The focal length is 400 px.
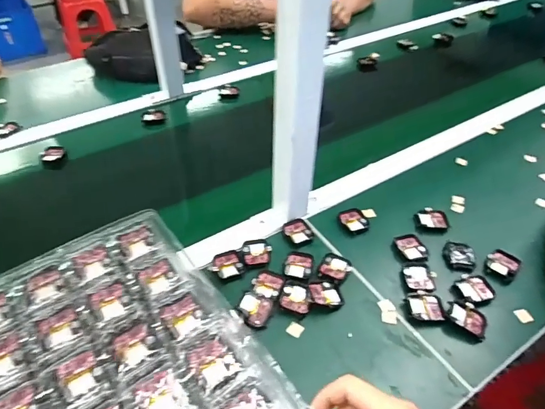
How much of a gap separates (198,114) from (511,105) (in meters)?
0.678

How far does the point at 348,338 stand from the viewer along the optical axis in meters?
0.465

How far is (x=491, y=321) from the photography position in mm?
490

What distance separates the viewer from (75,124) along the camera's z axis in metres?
0.788

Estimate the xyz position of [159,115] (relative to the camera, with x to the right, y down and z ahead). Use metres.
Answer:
(-0.235, -0.184, 0.811)

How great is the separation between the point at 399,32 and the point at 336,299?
2.853 feet

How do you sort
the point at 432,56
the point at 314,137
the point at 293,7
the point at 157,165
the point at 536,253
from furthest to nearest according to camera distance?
the point at 432,56
the point at 157,165
the point at 536,253
the point at 314,137
the point at 293,7

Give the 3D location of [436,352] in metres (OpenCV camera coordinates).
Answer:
(0.185, 0.168, 0.455)

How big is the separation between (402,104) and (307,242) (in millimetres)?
976

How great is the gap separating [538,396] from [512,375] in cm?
8.3

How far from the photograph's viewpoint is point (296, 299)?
1.617 feet

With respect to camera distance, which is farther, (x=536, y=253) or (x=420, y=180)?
(x=420, y=180)

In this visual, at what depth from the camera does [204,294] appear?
39.1 cm

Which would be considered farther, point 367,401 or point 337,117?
point 337,117

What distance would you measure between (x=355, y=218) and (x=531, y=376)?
1039 millimetres

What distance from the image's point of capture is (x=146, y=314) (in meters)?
0.354

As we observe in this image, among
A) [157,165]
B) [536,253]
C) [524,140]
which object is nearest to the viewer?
[536,253]

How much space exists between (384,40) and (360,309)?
85.4 centimetres

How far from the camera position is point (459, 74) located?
149.2 cm

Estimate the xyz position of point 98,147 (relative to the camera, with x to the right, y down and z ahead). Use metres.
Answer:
(-0.346, -0.112, 0.774)

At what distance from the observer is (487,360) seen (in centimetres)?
45.9

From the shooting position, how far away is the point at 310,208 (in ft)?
2.011

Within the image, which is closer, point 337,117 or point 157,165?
point 157,165
